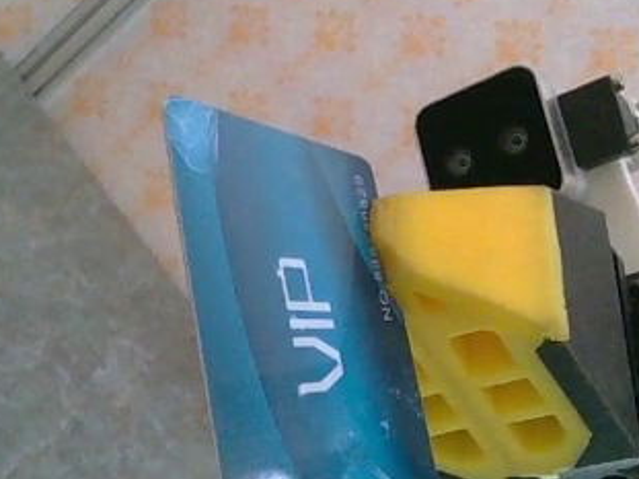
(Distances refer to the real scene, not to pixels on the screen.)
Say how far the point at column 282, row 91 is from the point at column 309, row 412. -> They're about 751 mm apart.
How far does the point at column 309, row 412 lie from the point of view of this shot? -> I'd estimate 114 mm.
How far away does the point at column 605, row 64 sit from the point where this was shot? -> It's about 747 mm away.
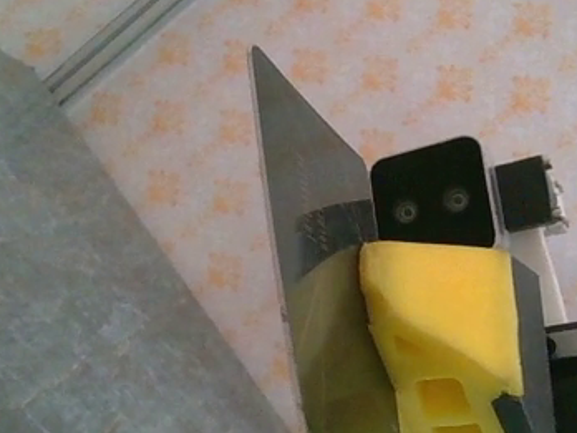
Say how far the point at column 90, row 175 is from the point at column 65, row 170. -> They're about 53 mm apart.
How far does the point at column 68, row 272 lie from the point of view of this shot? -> I'd estimate 574 mm.
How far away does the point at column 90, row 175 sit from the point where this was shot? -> It's about 785 mm away.
